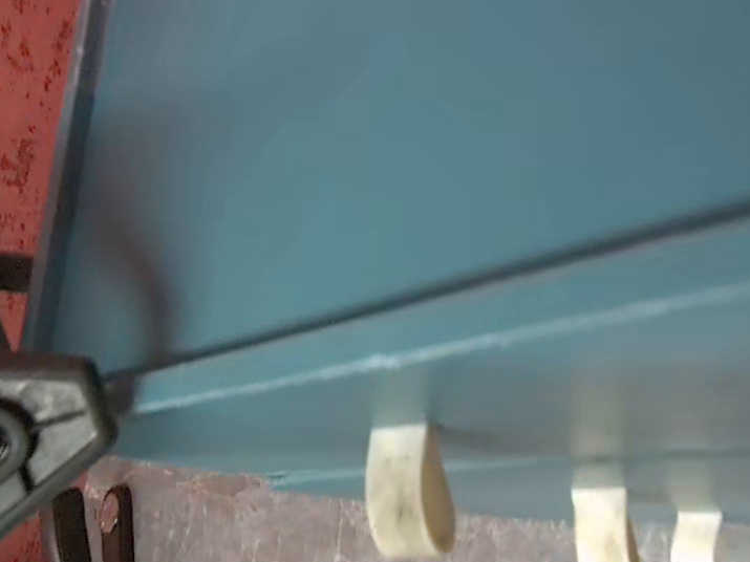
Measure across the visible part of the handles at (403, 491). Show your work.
True span ≈ 1.3 cm
Endpoints: (365, 494), (448, 488)
Span in the image = √((448 − 365)² + (494 − 488)²) = 83 px
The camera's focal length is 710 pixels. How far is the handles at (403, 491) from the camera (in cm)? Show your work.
Depth = focal length × true span / span in the image = 710 × 1.3 / 83 = 11.1 cm
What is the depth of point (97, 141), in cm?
17.4
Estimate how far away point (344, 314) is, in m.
0.09
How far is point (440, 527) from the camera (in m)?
0.11
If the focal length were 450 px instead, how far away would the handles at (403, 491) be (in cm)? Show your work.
Depth = focal length × true span / span in the image = 450 × 1.3 / 83 = 7.0 cm
